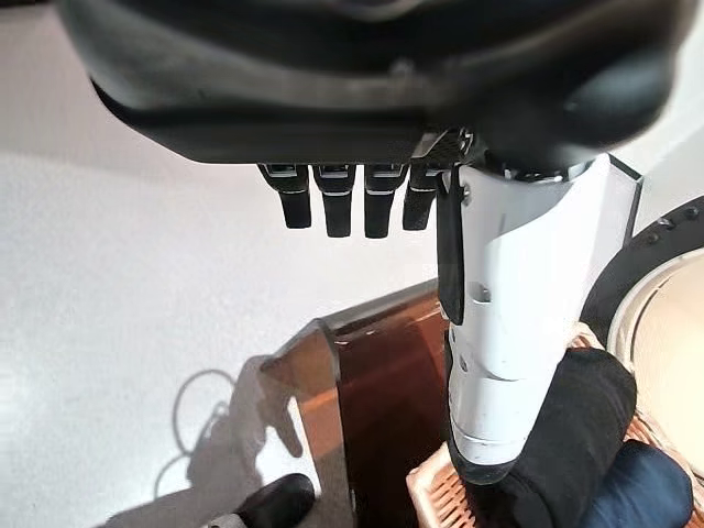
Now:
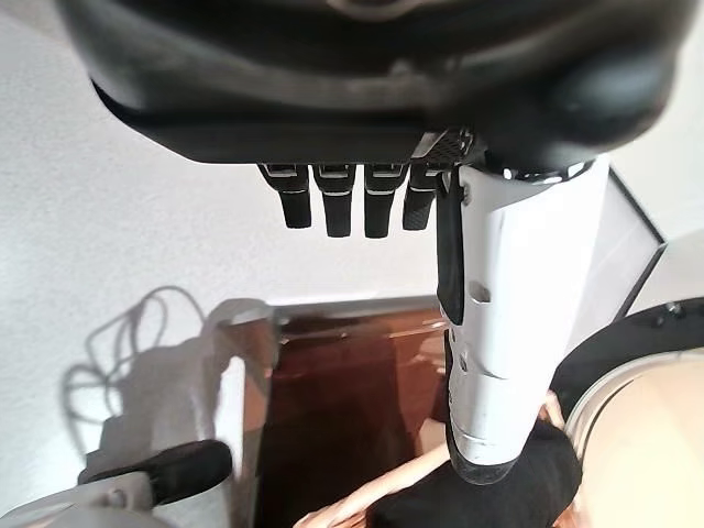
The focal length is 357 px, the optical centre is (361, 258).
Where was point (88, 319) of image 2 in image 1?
[142, 397]
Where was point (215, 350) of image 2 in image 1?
[264, 392]
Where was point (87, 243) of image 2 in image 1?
[121, 328]
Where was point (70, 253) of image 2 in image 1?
[109, 342]
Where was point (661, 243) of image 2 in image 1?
[638, 178]
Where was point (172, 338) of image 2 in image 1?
[223, 392]
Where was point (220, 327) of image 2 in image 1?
[262, 369]
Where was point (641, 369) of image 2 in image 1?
[659, 278]
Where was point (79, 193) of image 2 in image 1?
[101, 285]
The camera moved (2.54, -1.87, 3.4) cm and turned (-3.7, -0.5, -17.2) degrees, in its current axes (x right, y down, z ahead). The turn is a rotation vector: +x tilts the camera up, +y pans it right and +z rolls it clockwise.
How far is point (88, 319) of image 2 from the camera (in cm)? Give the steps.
In image 1: (142, 397)
Lens distortion: small
Without the rotation = (142, 397) rotated by (3.7, 0.5, 17.2) degrees = (123, 302)
Disparity in x = 123 - 88 = 35 px
Pixels from centre = 123 - 361 = -238 px
Depth = (focal length * move right - pixels from centre * move ahead) / disparity = (357 * 2.54 - (-238) * 3.4) / 35 = (906.78 - (-809.2)) / 35 = 1715.98 / 35 = 49.0 cm
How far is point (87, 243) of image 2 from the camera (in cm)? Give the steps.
In image 1: (121, 328)
Lens distortion: small
Without the rotation = (121, 328) rotated by (3.7, 0.5, 17.2) degrees = (120, 232)
Disparity in x = 120 - 87 = 33 px
Pixels from centre = 120 - 361 = -241 px
Depth = (focal length * move right - pixels from centre * move ahead) / disparity = (357 * 2.54 - (-241) * 3.4) / 33 = (906.78 - (-819.4)) / 33 = 1726.18 / 33 = 52.3 cm
